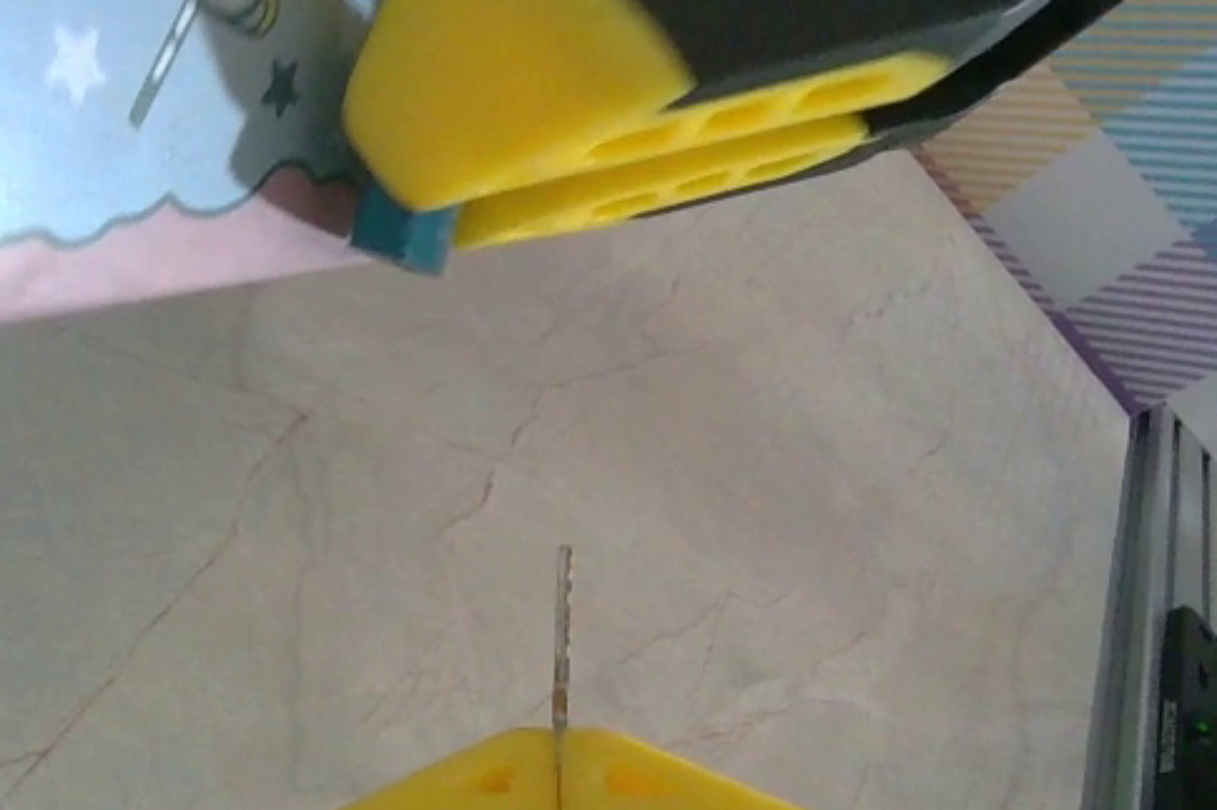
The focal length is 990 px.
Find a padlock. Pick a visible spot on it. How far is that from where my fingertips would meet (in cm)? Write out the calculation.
Where the fingertips would meet: at (561, 787), depth: about 9.3 cm
Padlock: at (407, 239), depth: about 11.5 cm
Forward = object depth - fingertip depth = 11.5 - 9.3 = 2.2 cm
Right of the fingertips: about -1.8 cm
Down from the fingertips: about -5.6 cm
Straight-line distance = sqrt(forward^2 + right^2 + down^2) = sqrt(2.2^2 + (-1.8)^2 + (-5.6)^2) = 6.3 cm
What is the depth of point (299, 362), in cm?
25.2
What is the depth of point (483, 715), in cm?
23.4
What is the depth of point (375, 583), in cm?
23.4
